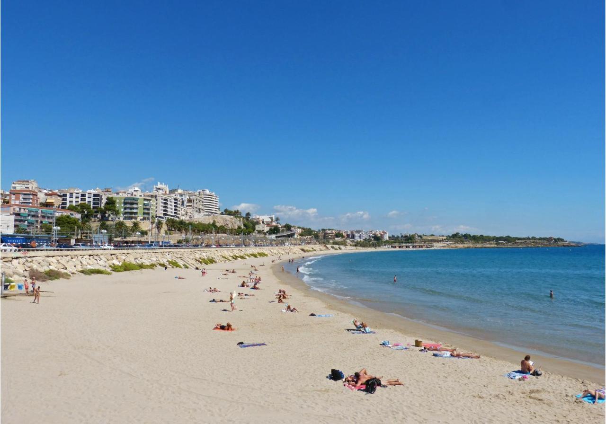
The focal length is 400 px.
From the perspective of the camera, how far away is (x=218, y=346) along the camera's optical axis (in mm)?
13352

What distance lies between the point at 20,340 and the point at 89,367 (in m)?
3.90

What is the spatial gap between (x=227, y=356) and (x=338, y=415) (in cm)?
505

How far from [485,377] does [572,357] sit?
5236 millimetres

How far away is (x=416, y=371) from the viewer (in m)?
11.5

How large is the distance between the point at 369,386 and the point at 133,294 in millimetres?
20045

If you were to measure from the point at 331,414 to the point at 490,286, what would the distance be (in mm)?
37356

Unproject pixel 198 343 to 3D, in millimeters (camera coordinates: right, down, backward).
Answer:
(-3580, 4501, -13617)

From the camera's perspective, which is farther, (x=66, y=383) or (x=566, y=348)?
(x=566, y=348)

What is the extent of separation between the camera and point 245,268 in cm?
5806

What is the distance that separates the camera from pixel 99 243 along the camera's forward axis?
63.8 m

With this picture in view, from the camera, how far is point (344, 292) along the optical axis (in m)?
32.9

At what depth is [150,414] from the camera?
25.8 feet

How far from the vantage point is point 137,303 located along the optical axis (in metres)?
21.8

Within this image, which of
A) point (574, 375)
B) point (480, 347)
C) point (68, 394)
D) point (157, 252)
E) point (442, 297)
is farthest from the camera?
point (157, 252)

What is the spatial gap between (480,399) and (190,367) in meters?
7.45

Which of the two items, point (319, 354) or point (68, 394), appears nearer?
point (68, 394)

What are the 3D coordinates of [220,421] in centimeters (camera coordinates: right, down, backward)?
(-159, 404, -767)

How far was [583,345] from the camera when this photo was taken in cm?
1594

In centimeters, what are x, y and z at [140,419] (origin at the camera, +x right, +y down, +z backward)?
(-311, 399, -765)

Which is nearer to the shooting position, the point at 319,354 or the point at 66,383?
the point at 66,383

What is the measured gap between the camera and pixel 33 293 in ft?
69.3

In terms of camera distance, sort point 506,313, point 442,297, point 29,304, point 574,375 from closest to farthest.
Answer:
point 574,375 → point 29,304 → point 506,313 → point 442,297
